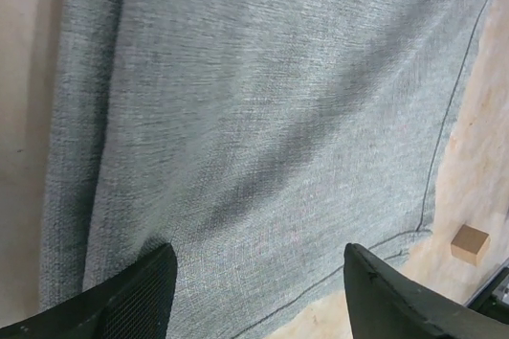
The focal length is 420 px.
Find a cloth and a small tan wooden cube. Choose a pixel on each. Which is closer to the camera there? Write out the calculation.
Cloth: pixel (260, 86), depth ≈ 15.0 cm
Small tan wooden cube: pixel (472, 239), depth ≈ 38.7 cm
Depths: 15.0 < 38.7
Answer: cloth
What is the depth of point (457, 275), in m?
0.455
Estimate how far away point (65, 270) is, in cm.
12.2
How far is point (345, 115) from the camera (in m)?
0.189
